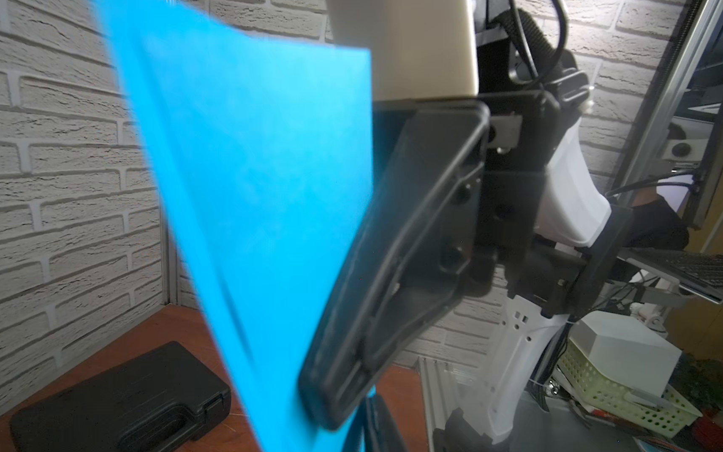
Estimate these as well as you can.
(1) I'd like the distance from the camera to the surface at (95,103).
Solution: 54.1cm
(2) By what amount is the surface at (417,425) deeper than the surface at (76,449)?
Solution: 21.5cm
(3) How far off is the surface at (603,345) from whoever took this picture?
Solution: 67.8cm
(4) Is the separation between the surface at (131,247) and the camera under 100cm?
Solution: yes
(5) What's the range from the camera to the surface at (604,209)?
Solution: 32.8cm
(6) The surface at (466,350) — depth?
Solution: 73.9cm
